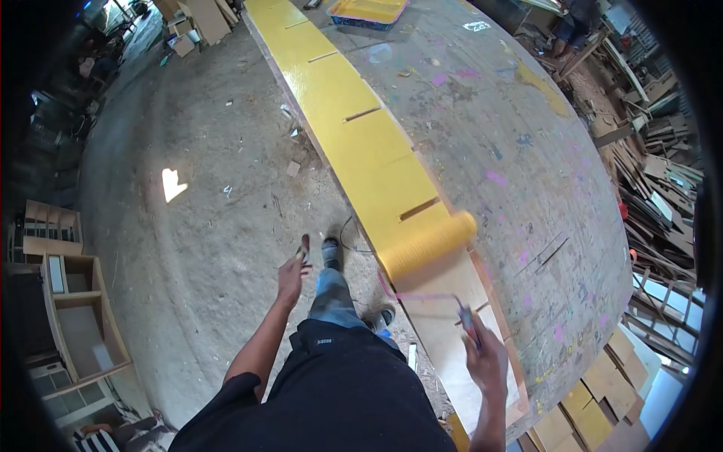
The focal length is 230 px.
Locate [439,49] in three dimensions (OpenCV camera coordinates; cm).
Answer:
(31.1, -71.6, 63.8)

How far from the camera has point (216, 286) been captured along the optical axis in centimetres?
135.5

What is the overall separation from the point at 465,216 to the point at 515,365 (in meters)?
0.495

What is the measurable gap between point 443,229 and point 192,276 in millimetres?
1676

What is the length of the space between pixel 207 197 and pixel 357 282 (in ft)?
4.060

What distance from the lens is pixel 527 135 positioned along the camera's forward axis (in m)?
0.603

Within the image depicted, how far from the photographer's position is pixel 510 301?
0.549 m

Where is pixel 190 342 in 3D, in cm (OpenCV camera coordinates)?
(-126.7, 80.7, 127.0)

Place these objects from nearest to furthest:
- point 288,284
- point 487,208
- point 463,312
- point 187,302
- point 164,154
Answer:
point 463,312
point 288,284
point 487,208
point 187,302
point 164,154

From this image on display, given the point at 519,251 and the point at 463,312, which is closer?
the point at 463,312

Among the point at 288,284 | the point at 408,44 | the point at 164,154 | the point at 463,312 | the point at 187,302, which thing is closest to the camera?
the point at 463,312

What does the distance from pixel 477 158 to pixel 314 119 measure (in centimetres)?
47.3

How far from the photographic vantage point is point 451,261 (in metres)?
0.514

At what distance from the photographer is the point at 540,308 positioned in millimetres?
541

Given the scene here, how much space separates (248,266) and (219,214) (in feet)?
1.417

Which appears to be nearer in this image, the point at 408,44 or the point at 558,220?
the point at 558,220

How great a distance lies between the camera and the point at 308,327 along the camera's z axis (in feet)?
1.838

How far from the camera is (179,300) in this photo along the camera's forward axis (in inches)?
52.07

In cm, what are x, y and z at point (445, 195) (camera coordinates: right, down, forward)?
(22.1, -10.3, 55.7)

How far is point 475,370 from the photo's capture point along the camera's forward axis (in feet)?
1.119

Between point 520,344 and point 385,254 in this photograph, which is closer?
point 385,254

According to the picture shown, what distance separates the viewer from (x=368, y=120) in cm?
55.1

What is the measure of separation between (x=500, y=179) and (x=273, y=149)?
1393mm
